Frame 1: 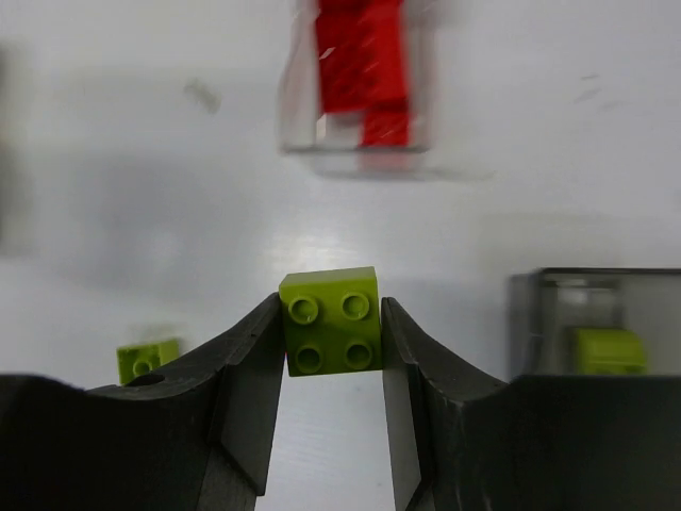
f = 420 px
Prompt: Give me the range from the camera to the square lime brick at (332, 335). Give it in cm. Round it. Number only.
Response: 13

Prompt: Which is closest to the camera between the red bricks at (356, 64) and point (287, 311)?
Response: point (287, 311)

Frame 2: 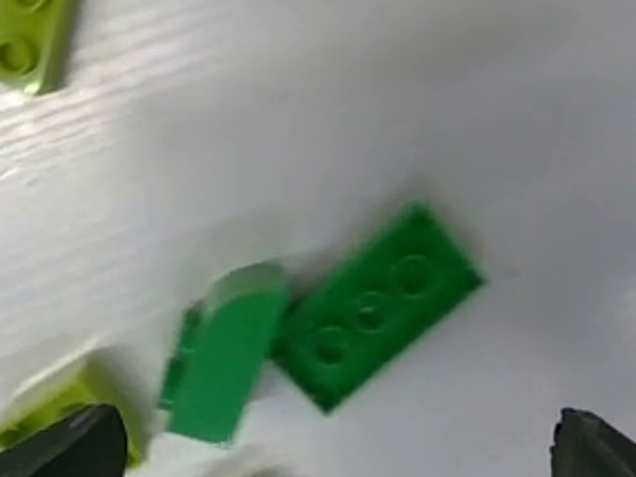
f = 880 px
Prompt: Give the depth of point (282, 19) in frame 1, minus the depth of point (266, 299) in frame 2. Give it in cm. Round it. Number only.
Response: 6

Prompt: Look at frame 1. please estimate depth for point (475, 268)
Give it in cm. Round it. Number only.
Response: 27

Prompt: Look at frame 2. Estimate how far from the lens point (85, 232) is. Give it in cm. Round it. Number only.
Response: 26

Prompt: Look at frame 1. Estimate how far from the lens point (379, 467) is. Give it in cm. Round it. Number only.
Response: 27

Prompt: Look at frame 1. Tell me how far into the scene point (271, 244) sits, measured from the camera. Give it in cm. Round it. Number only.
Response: 28

